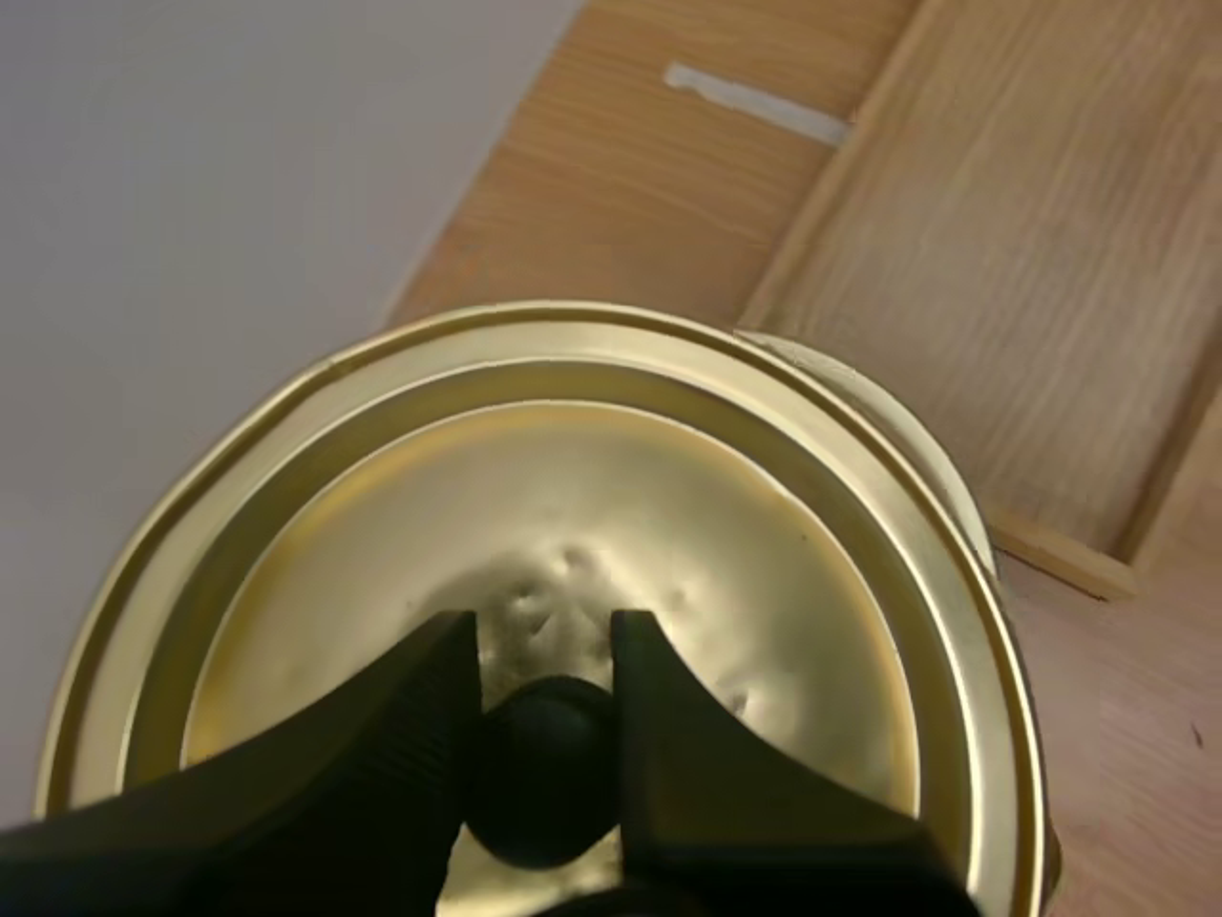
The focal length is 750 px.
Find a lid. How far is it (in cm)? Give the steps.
Pixel: (545, 467)
Opposite edges: (133, 537), (1004, 632)
Apparent size = sqrt((1004 - 133)^2 + (632 - 537)^2) = 876 px
Physical size ≈ 15.7 cm
Depth = focal length * physical size / apparent size = 750 * 15.7 / 876 = 13.4 cm
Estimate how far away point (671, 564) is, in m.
0.146
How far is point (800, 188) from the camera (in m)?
0.311
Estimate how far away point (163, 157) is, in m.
0.381
